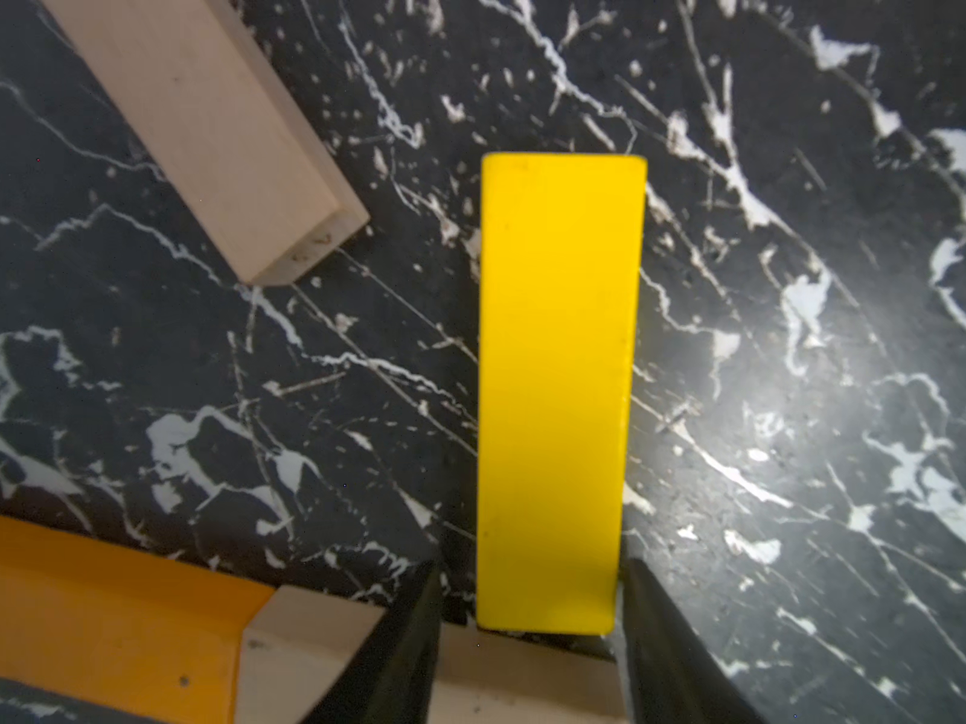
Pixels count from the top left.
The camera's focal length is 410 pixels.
<question>How far must the fingertips go to be at the tan plank at [218, 137]?
A: 106 mm B: 190 mm</question>
<answer>A</answer>
<question>lateral delta fingertips to the orange plank at [92, 613]
A: 99 mm right B: 99 mm left</question>
<answer>B</answer>
<question>how much distance between gripper fingers and the yellow plank at [553, 376]
A: 50 mm B: 24 mm</question>
<answer>A</answer>
<question>In the end effector's frame, where vertically is the orange plank at [92, 613] compared with the gripper's line of pointing, in mm?</question>
<answer>2 mm down</answer>
